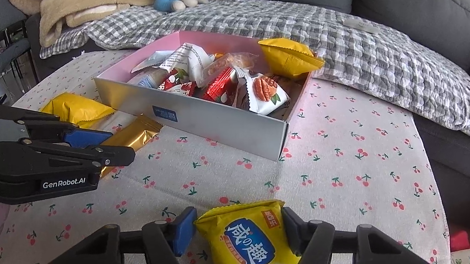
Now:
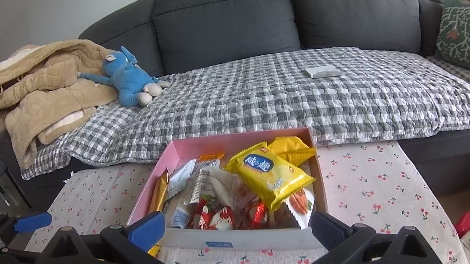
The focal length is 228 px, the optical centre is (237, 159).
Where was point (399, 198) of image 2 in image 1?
[393, 158]
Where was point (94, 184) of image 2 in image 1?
[96, 61]
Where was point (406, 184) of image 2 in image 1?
[406, 151]
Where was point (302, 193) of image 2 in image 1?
[273, 85]
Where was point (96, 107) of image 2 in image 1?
[130, 5]
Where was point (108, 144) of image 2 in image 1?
[126, 33]
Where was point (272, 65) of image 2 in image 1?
[312, 11]
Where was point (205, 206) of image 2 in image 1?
[172, 76]
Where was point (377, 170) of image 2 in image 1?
[378, 123]
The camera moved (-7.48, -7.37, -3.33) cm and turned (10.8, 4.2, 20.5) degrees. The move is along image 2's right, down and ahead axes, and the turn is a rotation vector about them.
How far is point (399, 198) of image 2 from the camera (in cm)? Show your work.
In image 1: (393, 158)
Lens distortion: too large to triangulate
Depth ≈ 26.0 cm
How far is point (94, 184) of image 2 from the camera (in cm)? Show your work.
In image 1: (96, 61)
Lens distortion: too large to triangulate
Depth ≈ 44.7 cm
